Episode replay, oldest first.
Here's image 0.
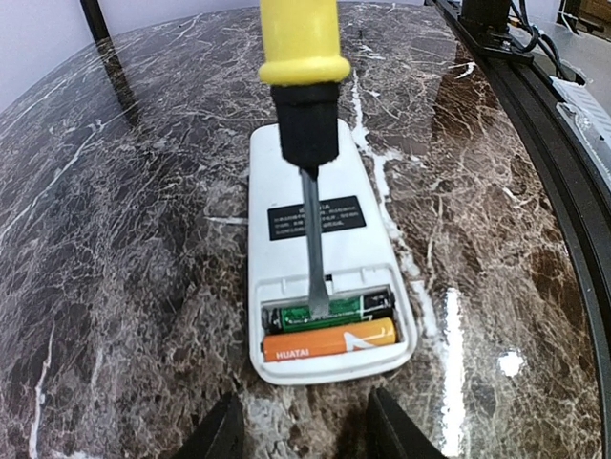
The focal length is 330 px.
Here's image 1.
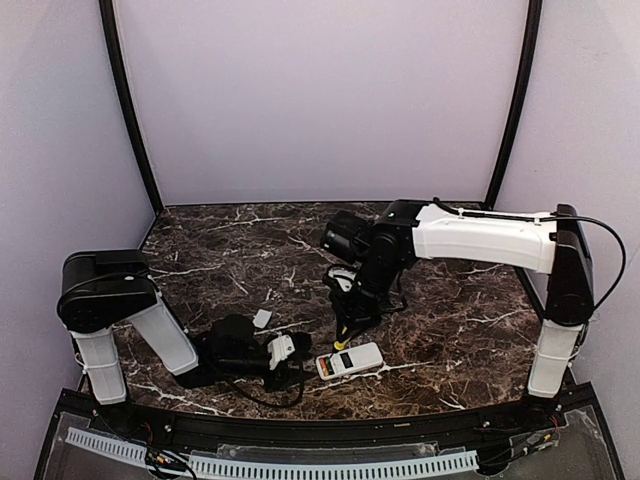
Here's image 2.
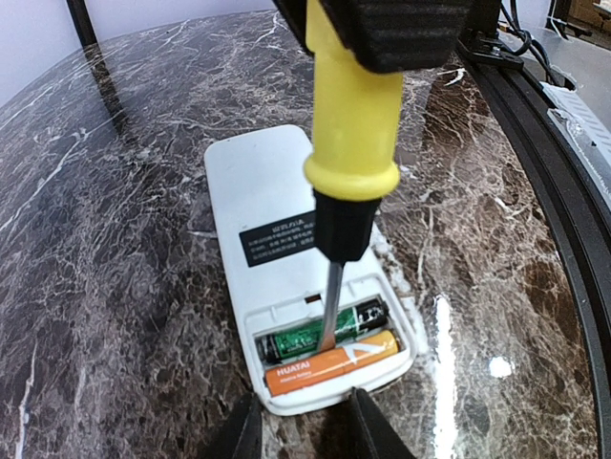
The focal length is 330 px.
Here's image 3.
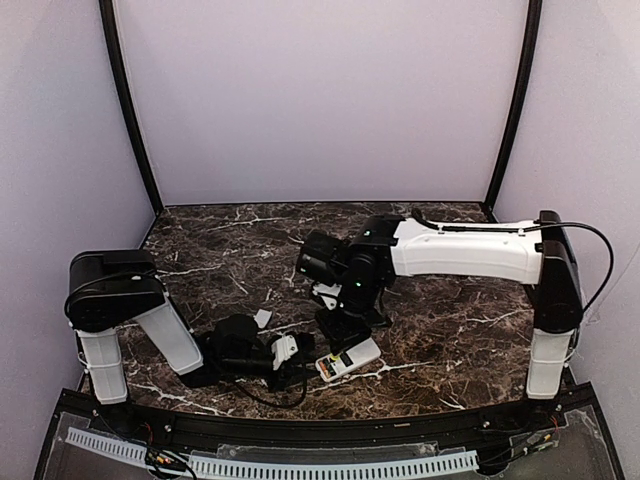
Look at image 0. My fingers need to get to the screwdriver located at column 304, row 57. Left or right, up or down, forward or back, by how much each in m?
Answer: 0.001 meters to the left, 0.094 meters up, 0.001 meters forward
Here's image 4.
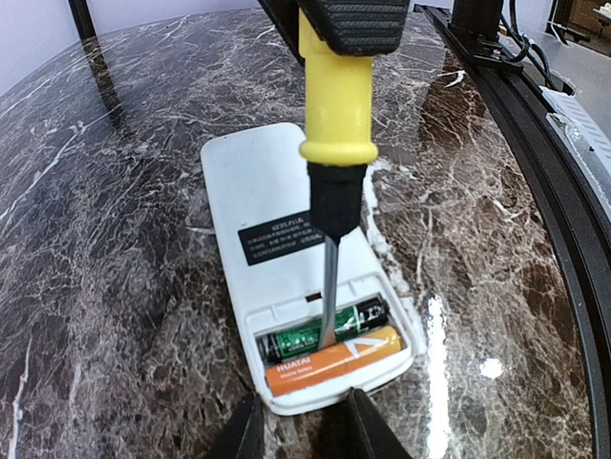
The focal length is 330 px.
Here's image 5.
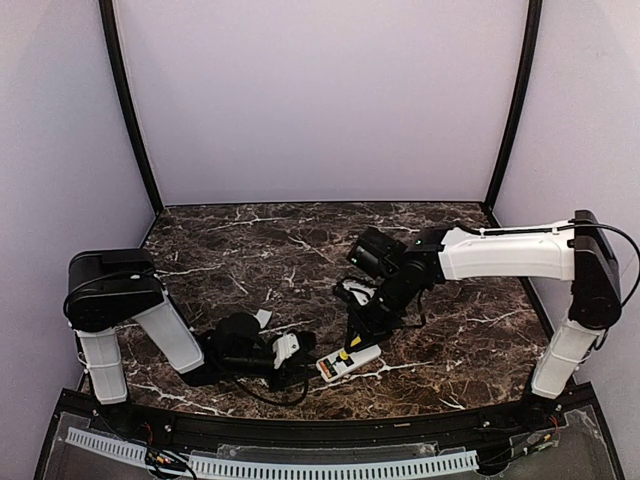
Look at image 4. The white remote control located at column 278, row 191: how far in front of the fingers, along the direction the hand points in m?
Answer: 0.066 meters
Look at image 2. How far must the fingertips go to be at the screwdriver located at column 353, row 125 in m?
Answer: 0.082 meters
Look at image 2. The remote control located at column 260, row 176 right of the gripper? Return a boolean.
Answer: false
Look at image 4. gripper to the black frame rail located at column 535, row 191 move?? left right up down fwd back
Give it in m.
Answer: 0.135 meters to the right, 0.045 meters up, 0.089 meters forward
